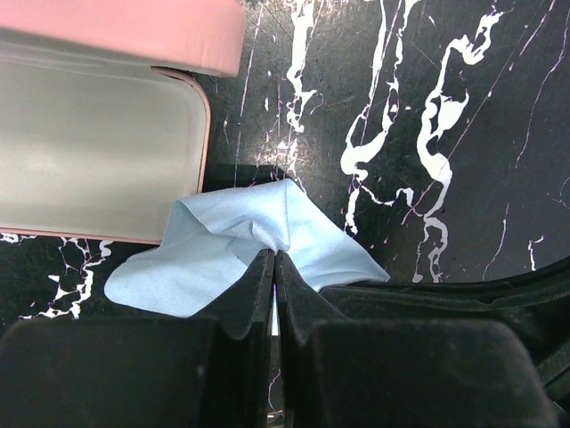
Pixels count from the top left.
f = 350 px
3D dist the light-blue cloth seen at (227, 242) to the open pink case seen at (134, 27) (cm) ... 12
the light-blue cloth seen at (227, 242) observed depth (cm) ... 17
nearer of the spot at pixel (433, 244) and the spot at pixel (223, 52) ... spot at pixel (223, 52)
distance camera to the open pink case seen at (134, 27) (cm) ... 5
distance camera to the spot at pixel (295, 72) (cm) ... 14
